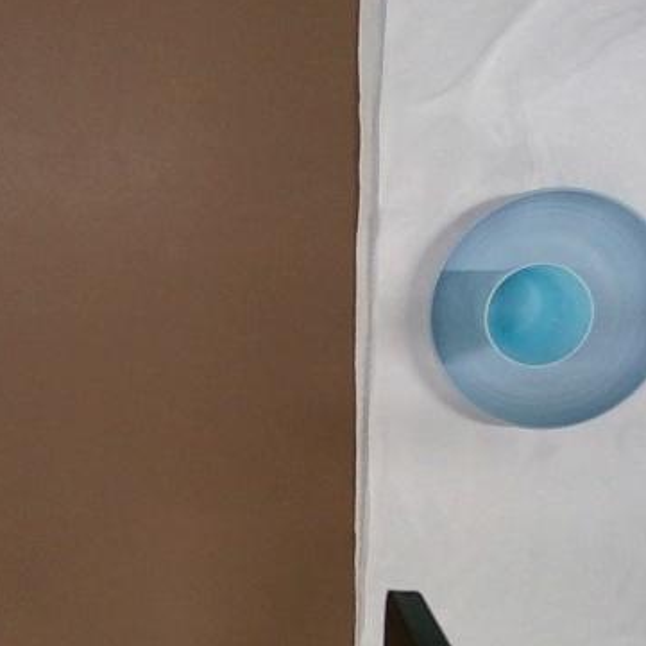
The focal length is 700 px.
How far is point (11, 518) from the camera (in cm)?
64.9
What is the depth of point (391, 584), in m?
0.636
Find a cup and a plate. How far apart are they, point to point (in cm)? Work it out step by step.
Cup: at (539, 312), depth: about 57.5 cm
Plate: at (625, 271), depth: about 56.4 cm
Gap in the image plane: about 7.4 cm
Depth gap = 57.5 - 56.4 = 1.1 cm
Total distance = sqrt(gap in the image plane^2 + depth gap^2) = sqrt(7.4^2 + 1.1^2) = 7.5 cm
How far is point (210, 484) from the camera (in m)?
0.631
